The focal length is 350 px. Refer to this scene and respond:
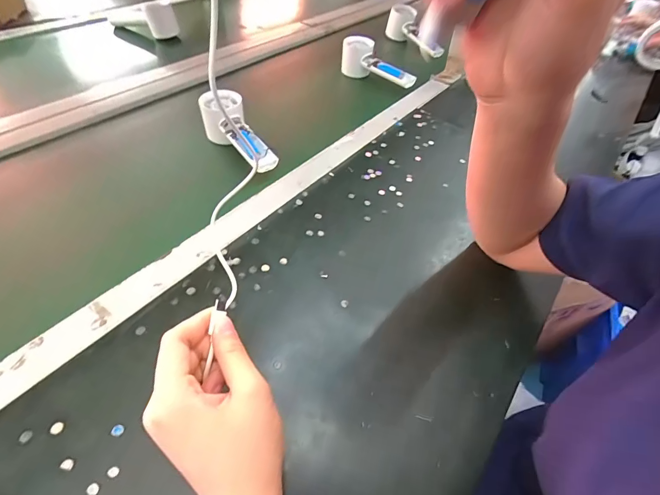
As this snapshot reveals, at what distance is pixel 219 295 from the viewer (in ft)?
1.11

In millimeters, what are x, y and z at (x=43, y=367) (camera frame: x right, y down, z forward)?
(-231, 96, 281)

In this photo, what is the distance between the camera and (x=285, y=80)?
0.71m

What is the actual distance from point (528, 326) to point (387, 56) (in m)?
0.74

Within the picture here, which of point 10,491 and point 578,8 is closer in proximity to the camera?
point 578,8

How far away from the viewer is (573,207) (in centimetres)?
27.5

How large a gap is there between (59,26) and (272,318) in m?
0.85

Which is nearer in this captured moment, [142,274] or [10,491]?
[10,491]

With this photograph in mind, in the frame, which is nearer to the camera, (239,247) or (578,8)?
(578,8)

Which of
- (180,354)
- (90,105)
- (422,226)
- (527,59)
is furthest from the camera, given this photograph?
(90,105)

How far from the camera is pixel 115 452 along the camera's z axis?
0.828 feet

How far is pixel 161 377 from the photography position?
194 millimetres

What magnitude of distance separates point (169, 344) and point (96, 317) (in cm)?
15.6

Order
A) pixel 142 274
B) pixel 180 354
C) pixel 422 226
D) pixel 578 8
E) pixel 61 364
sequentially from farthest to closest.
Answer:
pixel 422 226 → pixel 142 274 → pixel 61 364 → pixel 180 354 → pixel 578 8

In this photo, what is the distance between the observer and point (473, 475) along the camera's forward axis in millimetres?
271

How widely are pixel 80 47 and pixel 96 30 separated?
0.175 feet

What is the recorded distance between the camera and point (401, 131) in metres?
0.55

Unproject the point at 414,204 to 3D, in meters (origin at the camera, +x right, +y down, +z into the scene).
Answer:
(0.109, -0.055, 0.450)

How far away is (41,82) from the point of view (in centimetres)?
76.6

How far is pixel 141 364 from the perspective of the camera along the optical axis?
0.29 meters

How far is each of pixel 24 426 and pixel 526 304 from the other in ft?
1.53

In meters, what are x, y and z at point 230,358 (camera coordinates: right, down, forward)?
(-0.061, 0.068, 0.215)
